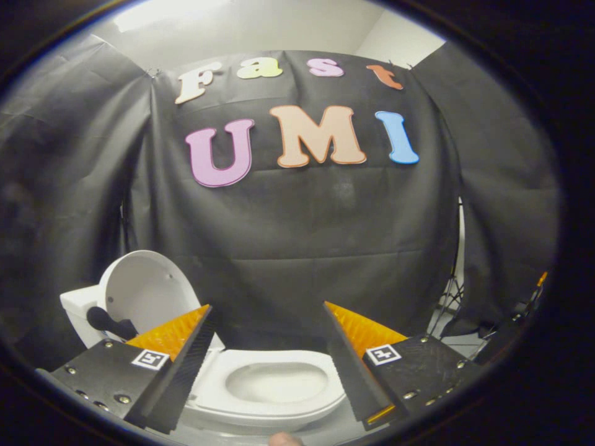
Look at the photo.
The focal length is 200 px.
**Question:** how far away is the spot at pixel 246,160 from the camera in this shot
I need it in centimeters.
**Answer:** 75.6 centimeters, roughly.

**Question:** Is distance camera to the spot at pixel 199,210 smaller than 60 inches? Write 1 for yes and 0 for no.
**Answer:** 1

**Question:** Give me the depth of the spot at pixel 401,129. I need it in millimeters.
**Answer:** It's 758 millimeters away.

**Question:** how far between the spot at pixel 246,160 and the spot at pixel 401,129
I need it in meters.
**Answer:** They're about 0.728 meters apart.

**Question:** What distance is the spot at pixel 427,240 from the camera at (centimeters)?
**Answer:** Close to 72.9 centimeters.

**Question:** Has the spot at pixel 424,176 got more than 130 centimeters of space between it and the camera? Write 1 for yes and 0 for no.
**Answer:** 0

